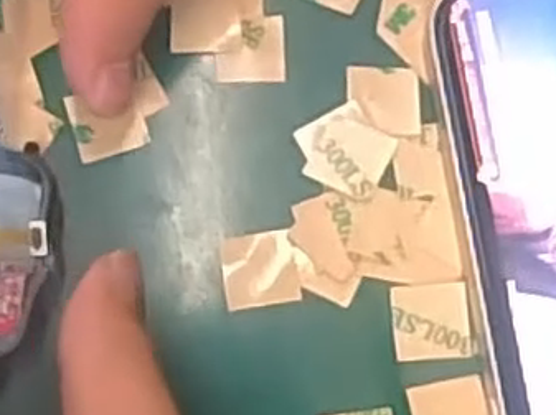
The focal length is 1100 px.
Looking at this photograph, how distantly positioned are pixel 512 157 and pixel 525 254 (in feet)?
0.07

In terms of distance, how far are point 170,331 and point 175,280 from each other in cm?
1.1

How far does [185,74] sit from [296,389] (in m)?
0.07

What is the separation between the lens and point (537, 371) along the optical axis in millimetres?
213

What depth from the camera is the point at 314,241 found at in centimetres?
22.4

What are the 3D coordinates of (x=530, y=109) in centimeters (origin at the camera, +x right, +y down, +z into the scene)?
(5.1, -2.0, 22.7)

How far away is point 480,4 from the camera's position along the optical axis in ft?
0.76

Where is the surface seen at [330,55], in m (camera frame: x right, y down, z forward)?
(0.011, -0.032, 0.235)

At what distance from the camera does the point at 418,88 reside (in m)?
0.23

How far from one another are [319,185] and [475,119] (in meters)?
0.03

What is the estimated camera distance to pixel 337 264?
0.730 feet

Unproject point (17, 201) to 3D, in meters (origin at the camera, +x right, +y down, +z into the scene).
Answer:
(-0.053, -0.001, 0.220)

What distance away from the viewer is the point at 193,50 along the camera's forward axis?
23.4 cm

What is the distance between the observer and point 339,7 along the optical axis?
9.41 inches

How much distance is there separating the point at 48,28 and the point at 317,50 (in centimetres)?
5.8

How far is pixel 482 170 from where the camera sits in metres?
0.22

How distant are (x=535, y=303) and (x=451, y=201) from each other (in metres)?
0.03

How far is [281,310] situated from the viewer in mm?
221
